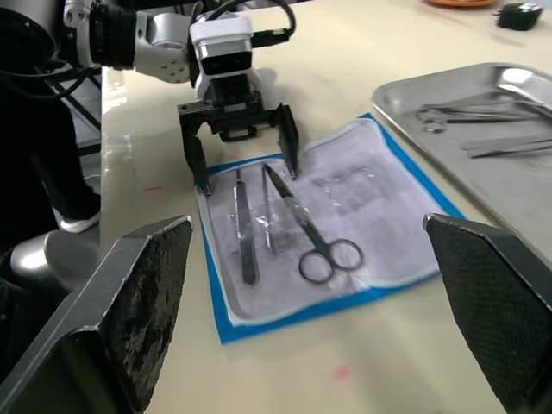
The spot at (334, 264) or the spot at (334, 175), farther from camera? the spot at (334, 175)
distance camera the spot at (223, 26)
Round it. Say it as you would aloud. twenty-seven centimetres
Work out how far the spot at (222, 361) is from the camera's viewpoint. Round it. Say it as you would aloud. twenty centimetres
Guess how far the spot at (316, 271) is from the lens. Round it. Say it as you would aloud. twenty-three centimetres
